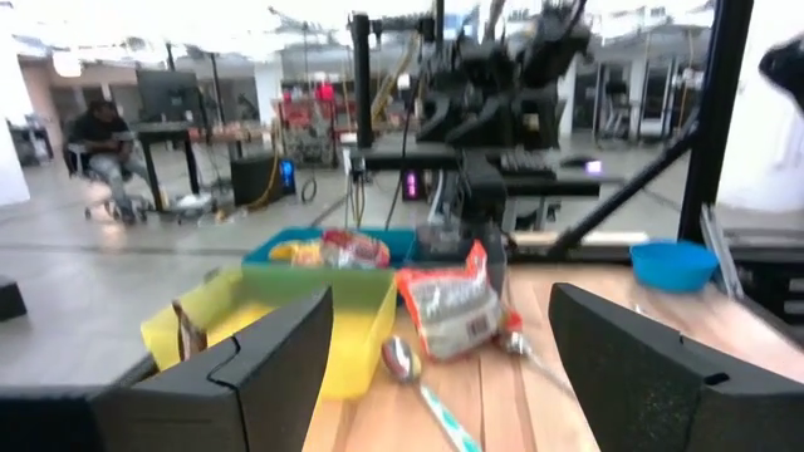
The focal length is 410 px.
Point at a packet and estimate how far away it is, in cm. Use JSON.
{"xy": [450, 296], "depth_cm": 45.5}
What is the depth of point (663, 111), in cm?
484.9
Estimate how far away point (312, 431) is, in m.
0.372
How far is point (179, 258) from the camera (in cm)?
330.0
